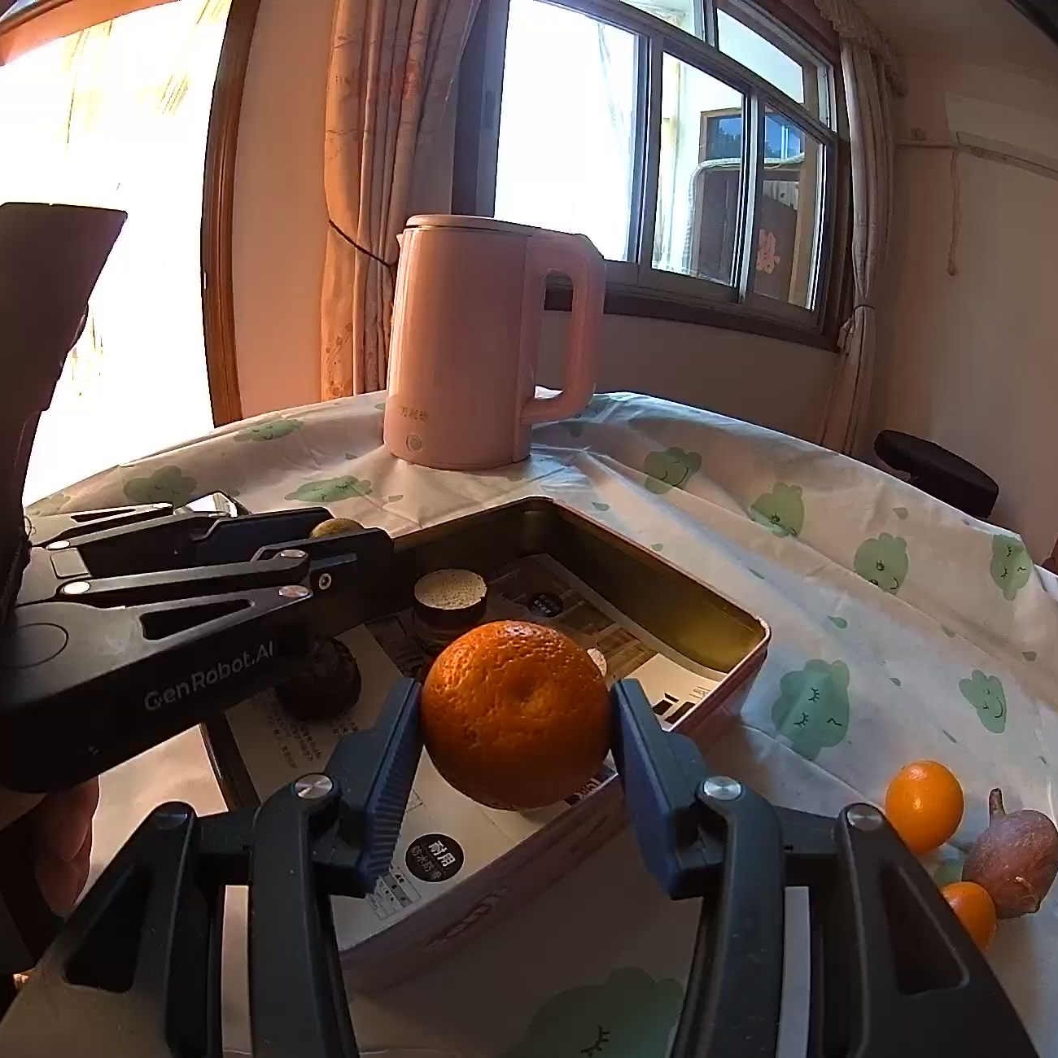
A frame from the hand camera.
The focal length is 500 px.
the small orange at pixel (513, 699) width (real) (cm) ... 4.2
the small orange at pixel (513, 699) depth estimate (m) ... 0.102
